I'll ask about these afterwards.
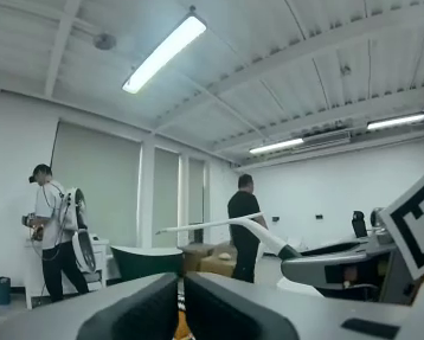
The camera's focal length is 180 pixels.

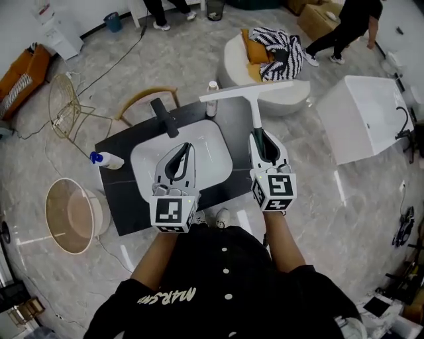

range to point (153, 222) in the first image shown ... 308 cm
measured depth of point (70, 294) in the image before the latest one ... 142 cm
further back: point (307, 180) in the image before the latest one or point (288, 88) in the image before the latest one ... Point (307, 180) in the image before the latest one
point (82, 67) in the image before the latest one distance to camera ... 163 cm
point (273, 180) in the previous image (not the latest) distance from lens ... 475 cm
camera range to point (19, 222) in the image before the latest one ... 136 cm
